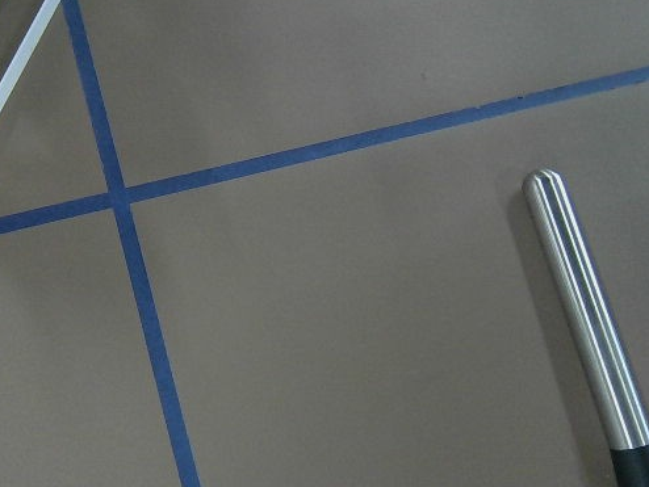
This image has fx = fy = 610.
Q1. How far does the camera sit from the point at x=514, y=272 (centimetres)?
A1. Around 38.9 cm.

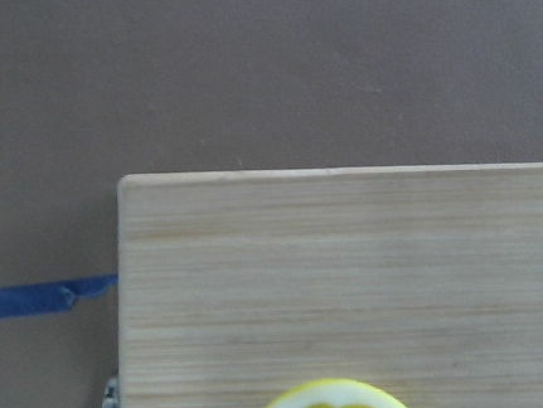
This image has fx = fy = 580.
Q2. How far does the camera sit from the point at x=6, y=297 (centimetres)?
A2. Around 19.3 cm.

